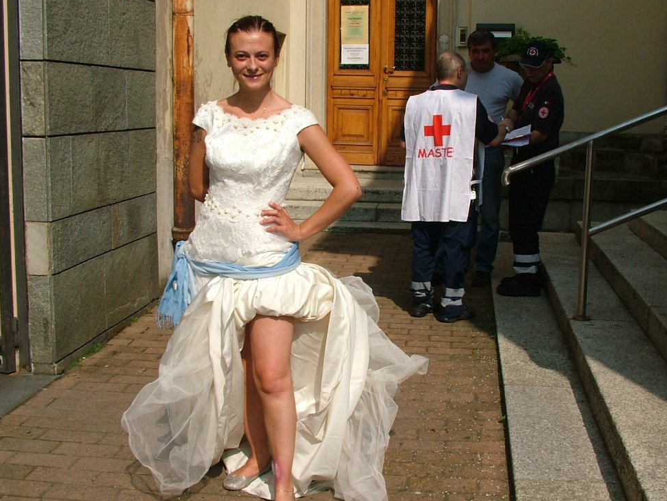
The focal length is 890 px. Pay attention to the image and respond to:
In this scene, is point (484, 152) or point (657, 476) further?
point (484, 152)

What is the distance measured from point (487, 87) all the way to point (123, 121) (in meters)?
2.96

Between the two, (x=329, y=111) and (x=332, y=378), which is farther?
(x=329, y=111)

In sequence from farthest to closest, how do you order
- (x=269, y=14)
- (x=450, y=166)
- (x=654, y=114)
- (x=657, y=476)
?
1. (x=269, y=14)
2. (x=450, y=166)
3. (x=654, y=114)
4. (x=657, y=476)

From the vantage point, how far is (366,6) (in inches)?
448

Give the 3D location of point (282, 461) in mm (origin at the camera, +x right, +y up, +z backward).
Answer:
(-197, -821, -3483)

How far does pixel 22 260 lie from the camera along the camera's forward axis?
5.14 meters

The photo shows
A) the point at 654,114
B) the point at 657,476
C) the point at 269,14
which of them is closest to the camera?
the point at 657,476

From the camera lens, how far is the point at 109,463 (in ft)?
13.2

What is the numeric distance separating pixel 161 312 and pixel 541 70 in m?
3.95

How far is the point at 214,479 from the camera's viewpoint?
3869 millimetres

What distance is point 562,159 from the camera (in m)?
10.6

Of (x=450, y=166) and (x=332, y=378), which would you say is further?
(x=450, y=166)

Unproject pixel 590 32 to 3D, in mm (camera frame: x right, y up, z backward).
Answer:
(3155, 2682, -10802)

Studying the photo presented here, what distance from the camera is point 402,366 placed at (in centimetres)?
393

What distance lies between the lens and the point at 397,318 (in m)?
6.47

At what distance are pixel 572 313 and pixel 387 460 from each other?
6.64 feet

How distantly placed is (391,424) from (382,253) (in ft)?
15.5

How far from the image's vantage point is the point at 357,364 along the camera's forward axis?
3.72 m

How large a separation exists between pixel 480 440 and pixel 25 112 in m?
3.03

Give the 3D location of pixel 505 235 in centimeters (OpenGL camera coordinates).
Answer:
(176, 15, -904)

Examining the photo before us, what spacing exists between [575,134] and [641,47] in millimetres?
1306

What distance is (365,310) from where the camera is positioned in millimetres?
3979
